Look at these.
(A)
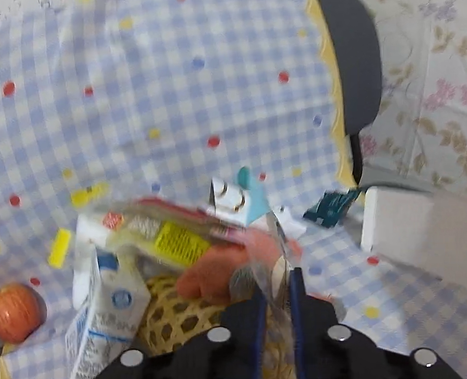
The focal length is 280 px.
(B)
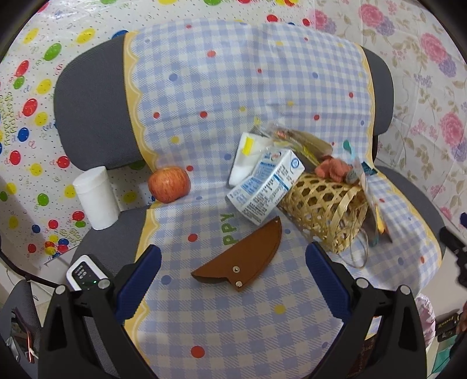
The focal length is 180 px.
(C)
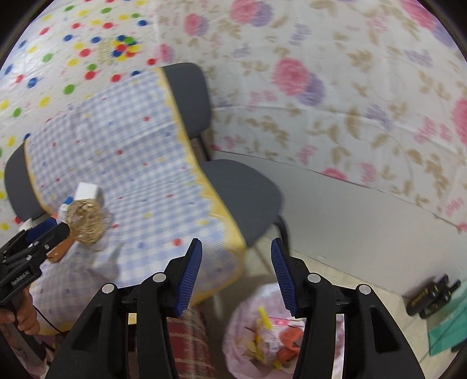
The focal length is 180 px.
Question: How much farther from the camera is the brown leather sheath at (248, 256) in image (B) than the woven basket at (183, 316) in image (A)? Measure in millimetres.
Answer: 58

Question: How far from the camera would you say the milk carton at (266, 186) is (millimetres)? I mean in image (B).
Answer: 224

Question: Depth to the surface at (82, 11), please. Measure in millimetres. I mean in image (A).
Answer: 226

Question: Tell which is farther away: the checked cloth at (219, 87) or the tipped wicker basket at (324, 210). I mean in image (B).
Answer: checked cloth

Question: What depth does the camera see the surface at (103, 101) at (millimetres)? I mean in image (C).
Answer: 384

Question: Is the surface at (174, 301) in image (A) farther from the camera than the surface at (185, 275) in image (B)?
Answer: No

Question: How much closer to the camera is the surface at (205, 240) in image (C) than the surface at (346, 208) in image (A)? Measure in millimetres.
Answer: 86

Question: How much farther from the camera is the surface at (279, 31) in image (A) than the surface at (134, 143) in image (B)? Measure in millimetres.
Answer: 50

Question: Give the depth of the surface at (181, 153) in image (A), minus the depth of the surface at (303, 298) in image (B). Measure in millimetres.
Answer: 155

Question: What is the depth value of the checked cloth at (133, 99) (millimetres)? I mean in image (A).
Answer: 286

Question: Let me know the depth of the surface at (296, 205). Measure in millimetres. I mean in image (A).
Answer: 404

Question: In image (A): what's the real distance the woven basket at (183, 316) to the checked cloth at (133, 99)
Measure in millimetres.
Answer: 233

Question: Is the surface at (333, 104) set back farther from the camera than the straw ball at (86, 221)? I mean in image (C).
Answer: Yes

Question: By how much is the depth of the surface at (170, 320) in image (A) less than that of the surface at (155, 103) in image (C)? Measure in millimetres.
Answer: 290

